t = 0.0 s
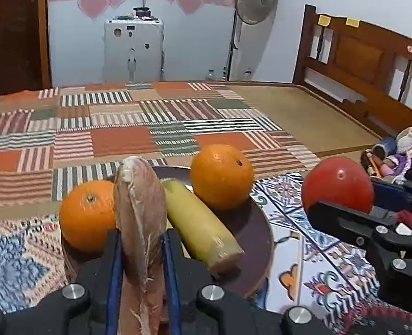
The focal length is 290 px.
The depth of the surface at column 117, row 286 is 8.0 cm.
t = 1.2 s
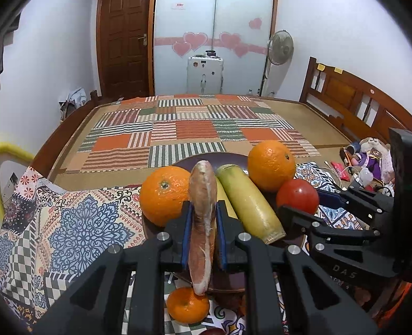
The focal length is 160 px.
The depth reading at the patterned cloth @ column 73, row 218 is 16.4 cm.
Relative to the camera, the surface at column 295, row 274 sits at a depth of 4.9 cm.
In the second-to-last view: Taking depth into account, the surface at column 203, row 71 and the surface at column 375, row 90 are 142.5 cm apart.
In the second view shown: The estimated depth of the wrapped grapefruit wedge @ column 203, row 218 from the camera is 10.5 cm.
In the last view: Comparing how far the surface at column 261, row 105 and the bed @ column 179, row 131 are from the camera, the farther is the surface at column 261, row 105.
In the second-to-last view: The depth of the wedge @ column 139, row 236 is 9.9 cm.
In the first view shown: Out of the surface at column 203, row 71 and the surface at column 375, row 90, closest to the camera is the surface at column 375, row 90.
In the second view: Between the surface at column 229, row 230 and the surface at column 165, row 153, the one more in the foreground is the surface at column 229, row 230.
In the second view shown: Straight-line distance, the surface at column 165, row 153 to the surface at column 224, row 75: 169.1 cm.
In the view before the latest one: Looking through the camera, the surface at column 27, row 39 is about 194.5 cm away.
